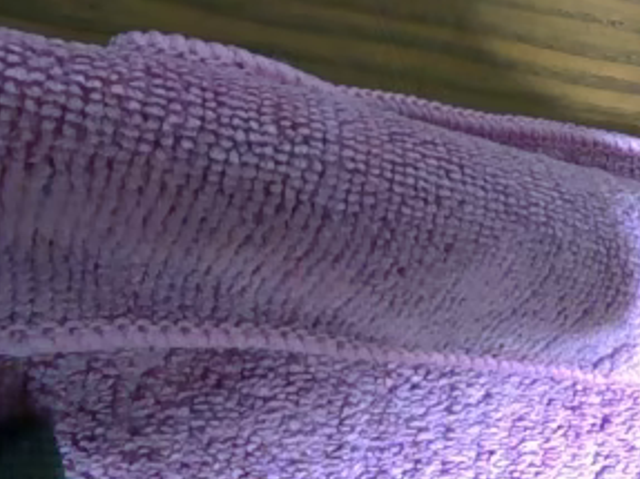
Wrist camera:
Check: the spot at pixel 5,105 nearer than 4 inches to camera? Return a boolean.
True

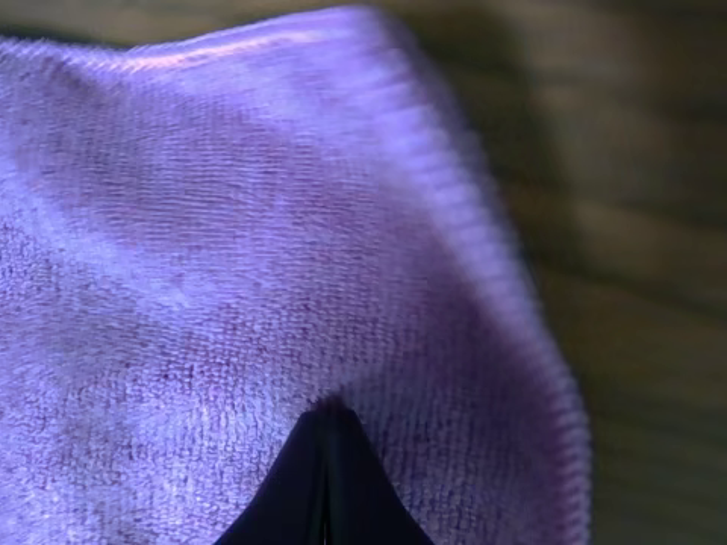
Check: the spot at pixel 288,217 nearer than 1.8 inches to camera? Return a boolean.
False

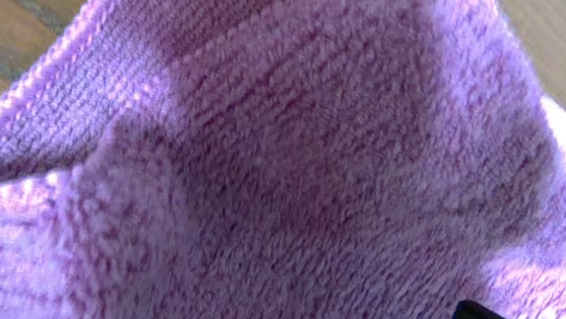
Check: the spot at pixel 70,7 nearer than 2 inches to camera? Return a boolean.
False

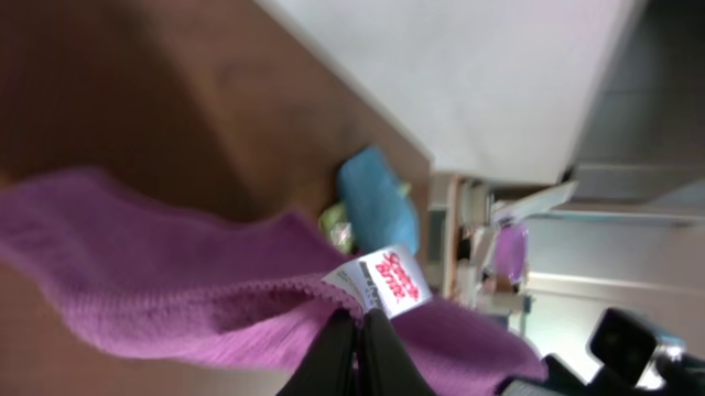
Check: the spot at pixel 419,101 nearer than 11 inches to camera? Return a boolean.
False

